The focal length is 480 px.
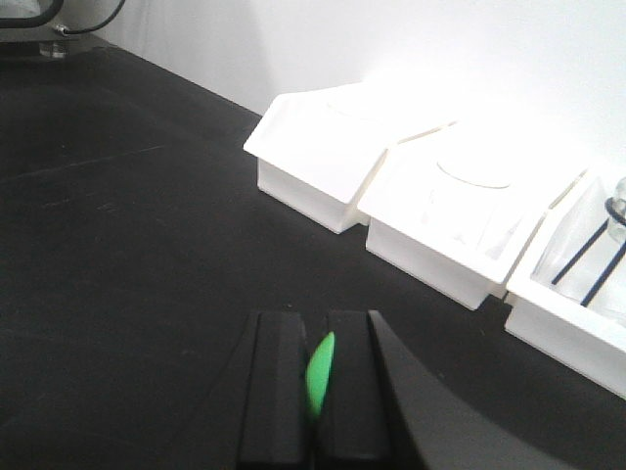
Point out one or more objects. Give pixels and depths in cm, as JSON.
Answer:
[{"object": "green spoon", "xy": [318, 376], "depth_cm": 9.3}]

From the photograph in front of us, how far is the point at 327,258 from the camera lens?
0.485m

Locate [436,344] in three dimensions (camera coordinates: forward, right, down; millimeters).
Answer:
(409, 105, 105)

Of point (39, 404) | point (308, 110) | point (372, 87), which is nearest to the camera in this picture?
point (39, 404)

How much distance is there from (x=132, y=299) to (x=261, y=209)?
198 mm

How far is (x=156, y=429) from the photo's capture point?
0.292 meters

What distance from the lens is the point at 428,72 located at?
0.636 m

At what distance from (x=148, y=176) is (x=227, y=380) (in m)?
0.511

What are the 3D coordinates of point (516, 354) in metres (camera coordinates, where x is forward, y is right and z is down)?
(0.419, 0.176, 0.117)

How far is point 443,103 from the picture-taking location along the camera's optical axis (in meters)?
0.634

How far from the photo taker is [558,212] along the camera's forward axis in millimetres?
420

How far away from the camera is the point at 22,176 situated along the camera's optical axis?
0.508 metres

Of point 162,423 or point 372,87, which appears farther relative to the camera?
point 372,87

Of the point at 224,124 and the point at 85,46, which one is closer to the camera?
the point at 224,124

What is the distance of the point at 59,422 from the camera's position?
0.284 meters

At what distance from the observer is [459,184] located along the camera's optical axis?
471mm

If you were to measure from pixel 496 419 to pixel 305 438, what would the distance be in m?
0.329

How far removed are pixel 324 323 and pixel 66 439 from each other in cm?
20.1
